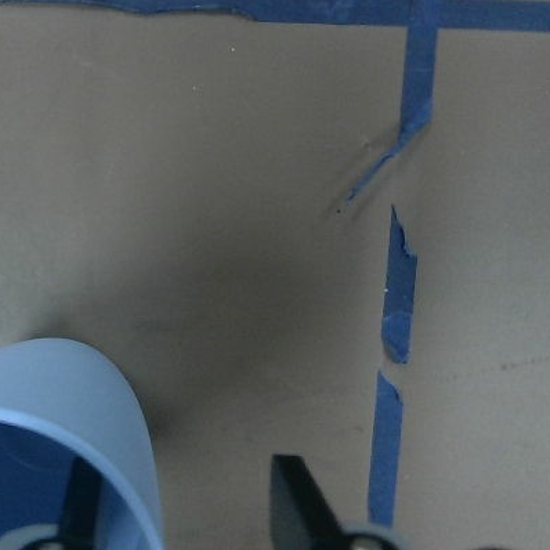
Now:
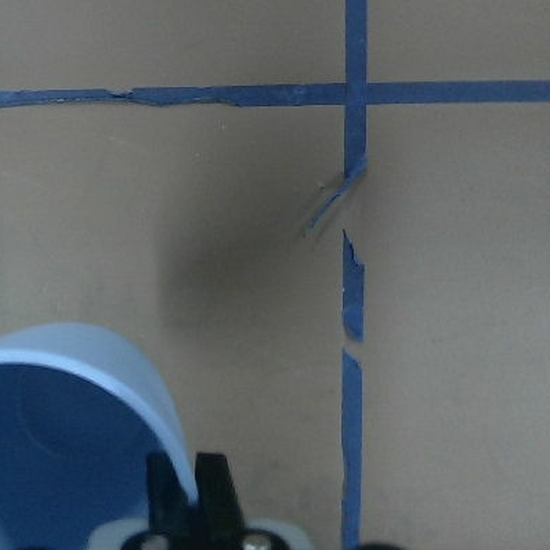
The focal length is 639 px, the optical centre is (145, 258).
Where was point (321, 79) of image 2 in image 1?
out of view
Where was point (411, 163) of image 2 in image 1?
[494, 117]
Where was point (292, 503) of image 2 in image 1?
out of view
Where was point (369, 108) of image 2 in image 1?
[441, 33]
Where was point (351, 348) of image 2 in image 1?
[390, 372]
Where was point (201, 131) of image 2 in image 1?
[200, 55]
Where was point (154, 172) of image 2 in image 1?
[131, 110]
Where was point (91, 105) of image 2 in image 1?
[47, 9]
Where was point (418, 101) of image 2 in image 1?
[511, 28]
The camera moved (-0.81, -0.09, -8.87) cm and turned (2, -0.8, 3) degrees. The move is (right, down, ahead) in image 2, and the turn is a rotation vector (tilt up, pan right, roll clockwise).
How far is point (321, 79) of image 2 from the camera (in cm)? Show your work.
Same point in image 1: out of view, so can't triangulate
Estimated depth ≈ 29.9 cm
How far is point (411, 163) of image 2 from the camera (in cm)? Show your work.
Same point in image 1: (494, 117)
Lens distortion: small
With the camera's turn undone = (494, 117) rotated by (-2, 0.8, -3) degrees = (496, 121)
Shift in x = 496 − 411 = 85 px
Pixels from centre = 496 − 145 = 351 px
Depth = (focal length × move right − pixels from centre × move ahead) ÷ shift = (639 × (-0.81) − 351 × (-8.87)) ÷ 85 = (-517.59 − (-3113.37)) ÷ 85 = 2595.78 ÷ 85 = 30.5 cm
